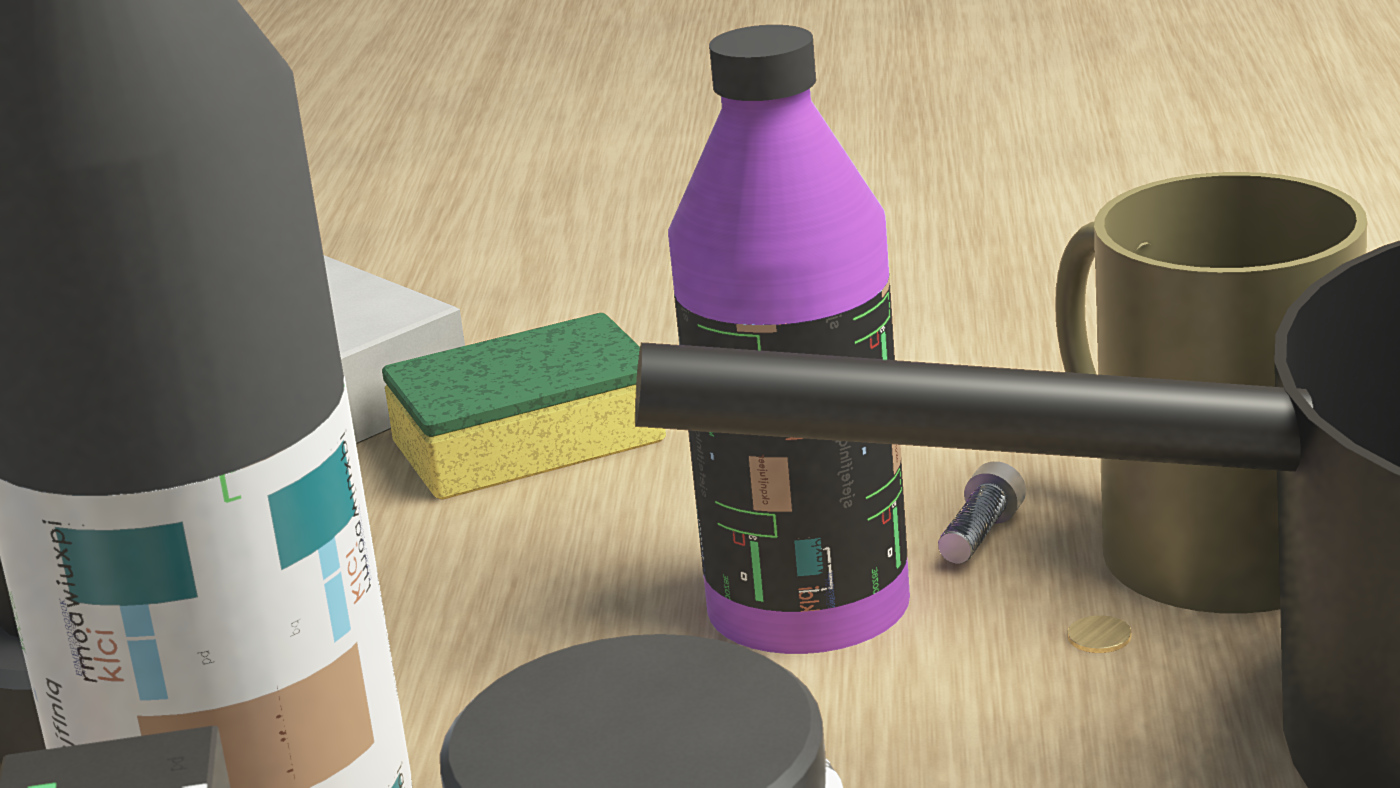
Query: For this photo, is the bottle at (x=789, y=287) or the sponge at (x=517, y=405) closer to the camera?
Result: bottle
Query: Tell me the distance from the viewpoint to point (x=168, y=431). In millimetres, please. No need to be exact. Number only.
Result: 562
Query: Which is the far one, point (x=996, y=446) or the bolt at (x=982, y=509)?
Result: bolt at (x=982, y=509)
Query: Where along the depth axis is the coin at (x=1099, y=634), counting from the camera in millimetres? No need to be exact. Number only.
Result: 767
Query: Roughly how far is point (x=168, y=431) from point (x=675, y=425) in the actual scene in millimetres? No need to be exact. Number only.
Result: 135
